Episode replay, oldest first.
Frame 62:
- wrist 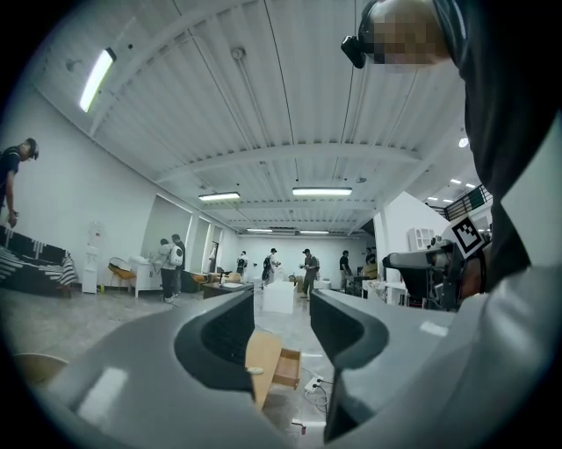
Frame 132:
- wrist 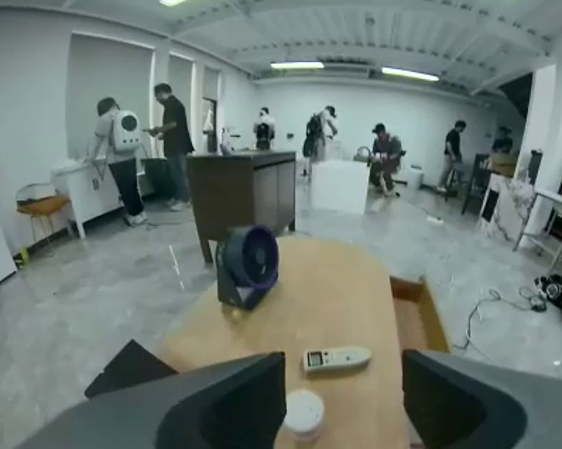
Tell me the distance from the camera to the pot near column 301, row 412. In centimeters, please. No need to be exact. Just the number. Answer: 21
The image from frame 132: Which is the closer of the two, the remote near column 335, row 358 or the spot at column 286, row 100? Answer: remote near column 335, row 358
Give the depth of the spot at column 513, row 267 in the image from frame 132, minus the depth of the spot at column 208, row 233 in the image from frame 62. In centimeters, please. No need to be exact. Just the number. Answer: -370
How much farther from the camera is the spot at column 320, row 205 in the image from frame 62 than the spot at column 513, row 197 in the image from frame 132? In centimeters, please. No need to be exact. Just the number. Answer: 193
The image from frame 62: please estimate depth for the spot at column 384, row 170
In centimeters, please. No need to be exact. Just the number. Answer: 209
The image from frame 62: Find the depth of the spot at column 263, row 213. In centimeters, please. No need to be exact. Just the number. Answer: 457
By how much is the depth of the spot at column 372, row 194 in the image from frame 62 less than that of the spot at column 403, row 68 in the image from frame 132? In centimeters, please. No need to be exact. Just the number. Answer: 58
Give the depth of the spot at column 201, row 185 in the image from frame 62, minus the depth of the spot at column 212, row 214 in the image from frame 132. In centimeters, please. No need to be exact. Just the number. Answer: 108
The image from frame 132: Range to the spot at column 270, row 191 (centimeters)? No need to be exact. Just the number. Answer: 148
